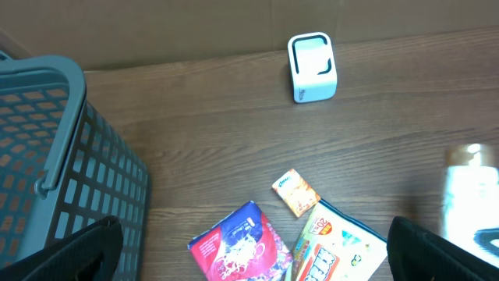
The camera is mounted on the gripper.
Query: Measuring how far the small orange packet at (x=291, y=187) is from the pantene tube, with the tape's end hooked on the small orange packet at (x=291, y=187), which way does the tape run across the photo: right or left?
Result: right
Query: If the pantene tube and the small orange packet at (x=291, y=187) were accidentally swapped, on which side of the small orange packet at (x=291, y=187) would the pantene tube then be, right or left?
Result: left
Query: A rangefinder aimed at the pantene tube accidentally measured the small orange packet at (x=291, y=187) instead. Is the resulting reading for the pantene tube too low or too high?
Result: too high
